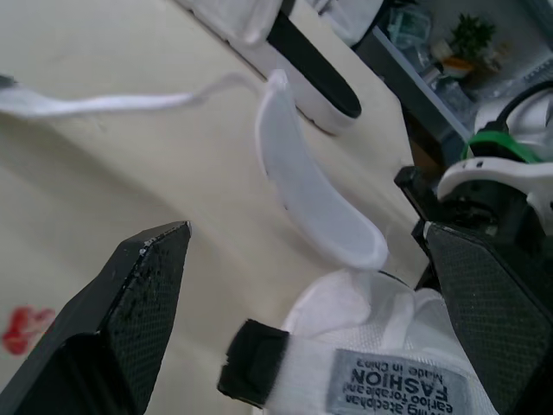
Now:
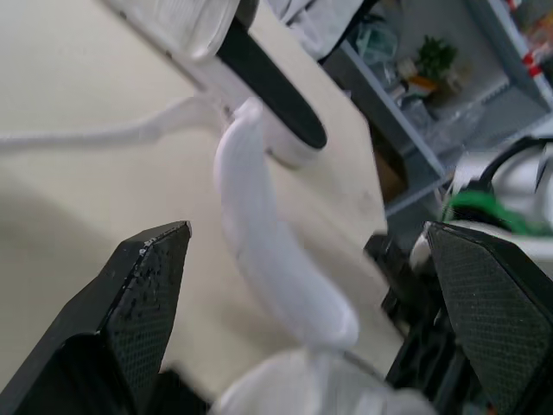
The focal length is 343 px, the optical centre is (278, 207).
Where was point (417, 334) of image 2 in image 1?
hidden
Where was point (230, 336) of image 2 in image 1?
[292, 243]
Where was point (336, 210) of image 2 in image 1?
[371, 172]
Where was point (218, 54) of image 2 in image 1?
[267, 39]
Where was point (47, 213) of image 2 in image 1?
[165, 148]
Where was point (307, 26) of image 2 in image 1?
[338, 14]
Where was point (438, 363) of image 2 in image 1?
hidden
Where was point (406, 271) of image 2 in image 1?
[429, 194]
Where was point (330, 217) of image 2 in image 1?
[366, 177]
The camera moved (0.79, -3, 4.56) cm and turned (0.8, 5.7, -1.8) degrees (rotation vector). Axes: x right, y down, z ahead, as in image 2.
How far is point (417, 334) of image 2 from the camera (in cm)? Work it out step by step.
Same point in image 1: hidden, so can't triangulate
Depth: about 14.7 cm
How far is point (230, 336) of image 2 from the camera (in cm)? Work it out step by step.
Same point in image 1: (292, 243)
Lens distortion: small
With the camera's turn undone = (292, 243) rotated by (-0.8, -5.7, 1.8) degrees = (257, 248)
Disparity in y = 248 - 336 = -88 px
Pixels from centre = 248 - 207 = 41 px
Depth = (focal length * move down - pixels from centre * move ahead) / disparity = (343 * (-3) - 41 * 4.56) / (-88) = (-1029 - 186.96) / (-88) = -1215.96 / (-88) = 13.8 cm
